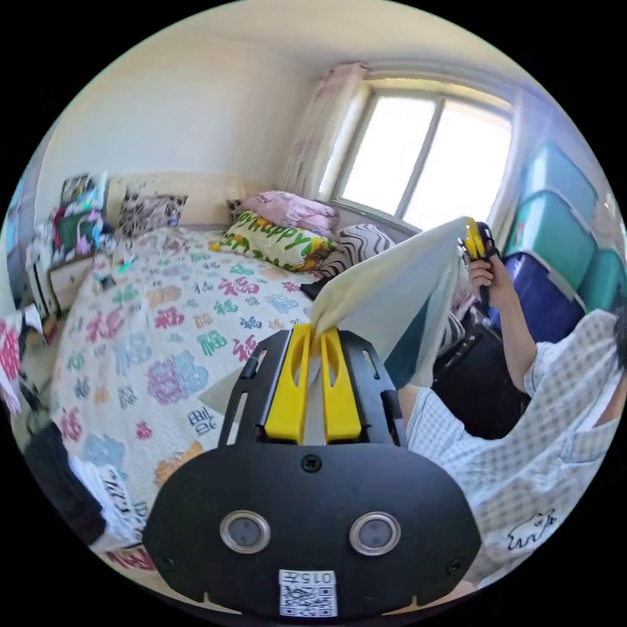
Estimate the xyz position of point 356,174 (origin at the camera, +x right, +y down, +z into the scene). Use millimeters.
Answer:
(398, -1402, 1426)

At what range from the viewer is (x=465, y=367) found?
0.578 m

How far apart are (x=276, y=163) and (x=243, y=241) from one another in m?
1.307

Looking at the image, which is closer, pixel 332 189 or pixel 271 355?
pixel 271 355

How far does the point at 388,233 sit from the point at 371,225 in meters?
0.145

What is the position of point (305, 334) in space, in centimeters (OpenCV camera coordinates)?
(-0.6, 0.9, 11.2)

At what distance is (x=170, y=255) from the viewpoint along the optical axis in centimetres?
95.0

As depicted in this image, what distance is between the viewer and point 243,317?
2.258 feet

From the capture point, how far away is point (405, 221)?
1242mm

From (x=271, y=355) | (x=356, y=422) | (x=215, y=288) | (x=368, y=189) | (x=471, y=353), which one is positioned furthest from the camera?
(x=368, y=189)

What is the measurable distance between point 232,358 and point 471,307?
42.83 inches

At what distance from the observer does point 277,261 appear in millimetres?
1194

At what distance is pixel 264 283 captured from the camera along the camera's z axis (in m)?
0.964

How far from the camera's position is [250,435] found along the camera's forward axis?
0.188 feet

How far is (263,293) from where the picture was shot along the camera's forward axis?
0.864 metres

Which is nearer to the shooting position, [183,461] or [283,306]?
[183,461]

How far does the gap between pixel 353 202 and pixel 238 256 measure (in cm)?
115.3

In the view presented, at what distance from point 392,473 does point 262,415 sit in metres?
0.051

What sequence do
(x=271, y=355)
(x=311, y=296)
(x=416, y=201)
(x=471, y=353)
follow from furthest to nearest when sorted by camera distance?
(x=416, y=201) > (x=311, y=296) > (x=471, y=353) > (x=271, y=355)

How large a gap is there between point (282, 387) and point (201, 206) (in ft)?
6.707

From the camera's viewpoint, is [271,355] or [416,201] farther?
[416,201]

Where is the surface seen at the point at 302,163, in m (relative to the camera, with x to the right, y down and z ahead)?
(-0.123, -1.535, 1.419)

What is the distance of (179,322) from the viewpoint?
0.561 metres
